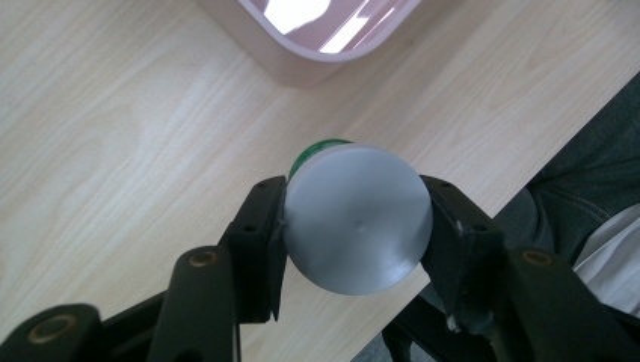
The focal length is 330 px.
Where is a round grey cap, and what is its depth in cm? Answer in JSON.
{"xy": [356, 220], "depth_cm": 8.9}
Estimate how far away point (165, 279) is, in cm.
23.4
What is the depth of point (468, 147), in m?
0.252
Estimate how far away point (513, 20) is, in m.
0.240
